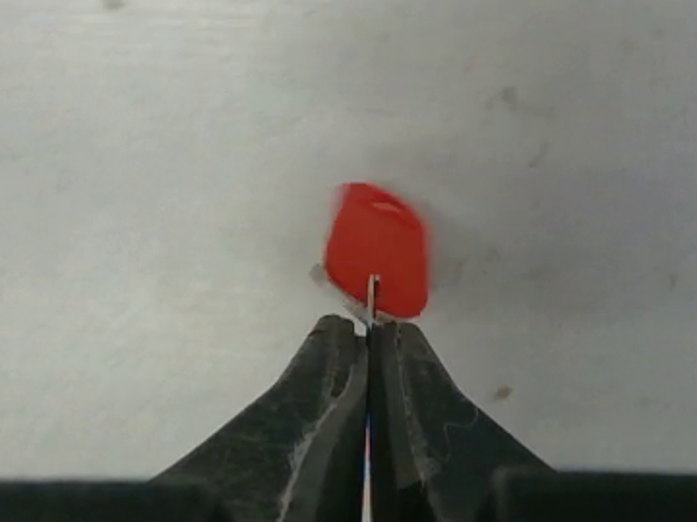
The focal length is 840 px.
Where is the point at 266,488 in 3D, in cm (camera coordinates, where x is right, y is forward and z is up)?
(-0.7, 7.4, -2.0)

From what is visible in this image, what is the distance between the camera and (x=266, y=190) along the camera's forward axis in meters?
0.202

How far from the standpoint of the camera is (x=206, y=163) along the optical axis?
0.659 feet

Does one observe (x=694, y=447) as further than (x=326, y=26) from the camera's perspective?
Yes

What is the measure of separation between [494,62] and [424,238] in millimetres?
45

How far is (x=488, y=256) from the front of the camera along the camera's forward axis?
206 mm

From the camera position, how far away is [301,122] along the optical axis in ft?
0.649

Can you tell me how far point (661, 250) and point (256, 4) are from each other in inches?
4.48

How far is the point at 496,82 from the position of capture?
194 mm

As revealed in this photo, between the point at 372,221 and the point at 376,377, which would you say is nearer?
the point at 376,377

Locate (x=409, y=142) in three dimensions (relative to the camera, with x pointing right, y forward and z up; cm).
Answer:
(1.5, 19.9, 2.8)

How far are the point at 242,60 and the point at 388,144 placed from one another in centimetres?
3.9

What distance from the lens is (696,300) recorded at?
207mm

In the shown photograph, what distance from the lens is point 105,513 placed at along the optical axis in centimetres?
3.4

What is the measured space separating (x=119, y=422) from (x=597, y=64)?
0.148 meters

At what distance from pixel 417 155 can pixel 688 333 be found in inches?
3.25

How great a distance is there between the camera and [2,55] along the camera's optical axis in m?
0.195

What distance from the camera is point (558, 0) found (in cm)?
18.9

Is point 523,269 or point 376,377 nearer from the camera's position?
point 376,377

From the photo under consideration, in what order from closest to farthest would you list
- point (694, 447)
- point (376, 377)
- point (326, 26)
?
point (376, 377), point (326, 26), point (694, 447)

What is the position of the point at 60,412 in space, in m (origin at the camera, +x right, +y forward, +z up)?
(-0.073, 0.218, -0.038)

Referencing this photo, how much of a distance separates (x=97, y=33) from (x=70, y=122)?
0.86 inches

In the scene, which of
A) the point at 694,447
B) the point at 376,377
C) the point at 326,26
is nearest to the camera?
the point at 376,377
